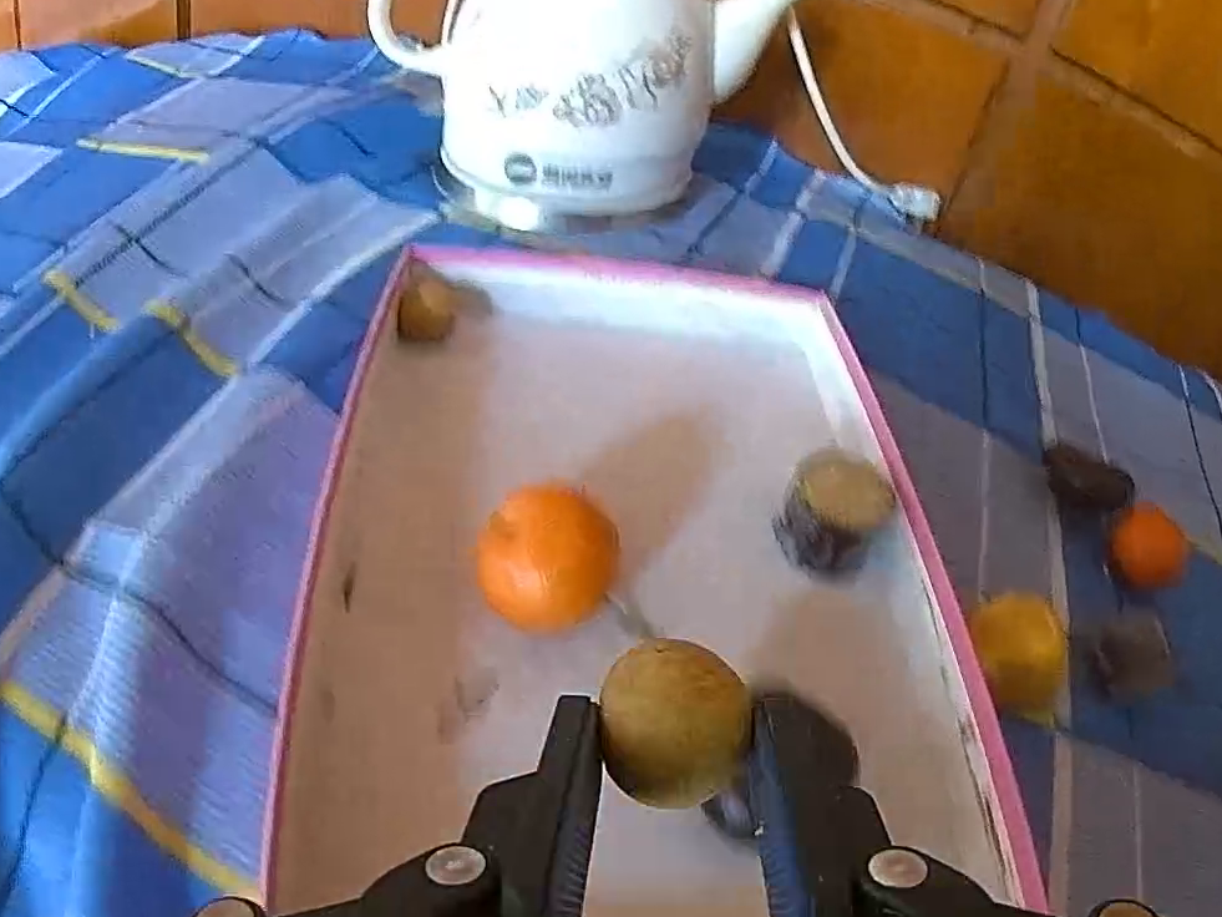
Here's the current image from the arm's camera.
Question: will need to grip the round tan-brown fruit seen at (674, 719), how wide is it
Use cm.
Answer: It measures about 2.2 centimetres.

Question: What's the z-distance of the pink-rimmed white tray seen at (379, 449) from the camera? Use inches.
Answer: It's roughly 10.1 inches from the lens.

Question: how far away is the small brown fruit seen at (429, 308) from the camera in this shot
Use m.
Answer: Close to 0.289 metres.

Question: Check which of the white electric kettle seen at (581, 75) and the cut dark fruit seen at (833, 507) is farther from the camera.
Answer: That's the white electric kettle.

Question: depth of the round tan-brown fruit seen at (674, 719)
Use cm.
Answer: 10.9 centimetres or so.

